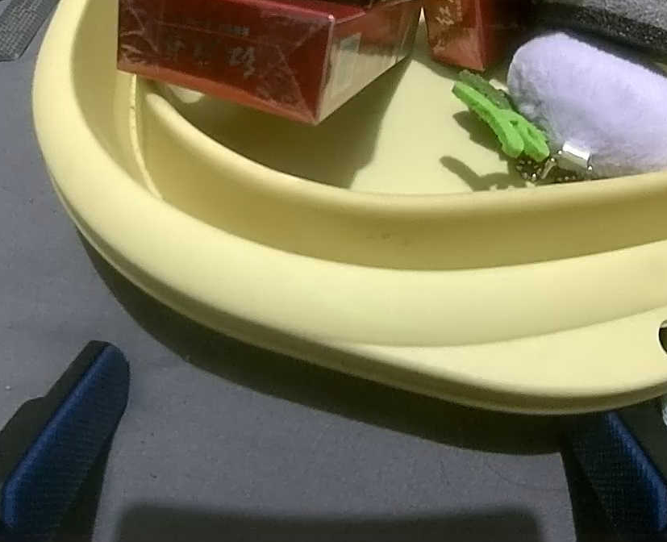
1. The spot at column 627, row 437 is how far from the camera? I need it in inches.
3.1
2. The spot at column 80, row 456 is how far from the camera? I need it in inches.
3.4
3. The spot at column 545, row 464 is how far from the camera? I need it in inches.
3.9
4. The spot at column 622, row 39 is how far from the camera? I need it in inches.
4.2
